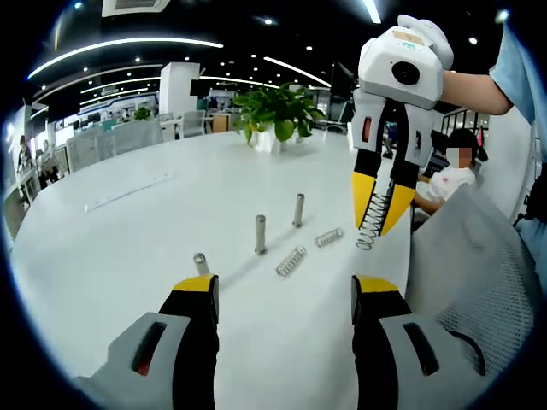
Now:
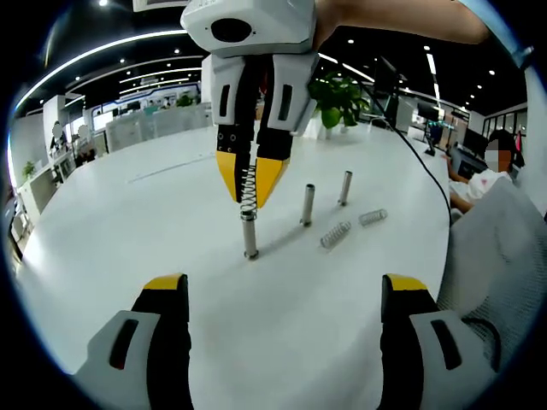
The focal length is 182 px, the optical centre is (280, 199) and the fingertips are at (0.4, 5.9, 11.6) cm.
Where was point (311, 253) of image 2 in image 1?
[269, 281]
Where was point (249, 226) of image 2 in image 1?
[202, 268]
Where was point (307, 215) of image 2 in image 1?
[261, 244]
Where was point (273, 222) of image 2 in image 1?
[228, 254]
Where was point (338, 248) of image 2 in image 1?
[296, 273]
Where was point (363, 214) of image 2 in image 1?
[319, 236]
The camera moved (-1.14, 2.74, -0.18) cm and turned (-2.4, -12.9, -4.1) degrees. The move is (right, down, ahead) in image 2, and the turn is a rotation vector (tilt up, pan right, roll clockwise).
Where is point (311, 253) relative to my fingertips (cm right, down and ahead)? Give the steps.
In image 1: (269, 281)
Lens distortion: too large to triangulate
Depth ≈ 20.1 cm
Right of the camera ≈ 3.5 cm
Down from the camera ≈ 6.2 cm
Offset = (right, down, depth) − fingertips = (3.5, 6.2, 20.1) − (0.4, 5.9, 11.6) = (3.1, 0.3, 8.5) cm
Between the fingers? no
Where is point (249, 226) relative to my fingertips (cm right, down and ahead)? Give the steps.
In image 1: (202, 268)
Lens distortion: too large to triangulate
Depth ≈ 16.6 cm
Right of the camera = (x − centre x) × depth ÷ focal length = (249 − 280) × 16.6 ÷ 182 = -2.8 cm
Down from the camera = (y − centre y) × depth ÷ focal length = (226 − 199) × 16.6 ÷ 182 = 2.5 cm
Offset = (right, down, depth) − fingertips = (-2.8, 2.5, 16.6) − (0.4, 5.9, 11.6) = (-3.2, -3.4, 5.0) cm
Between the fingers? no
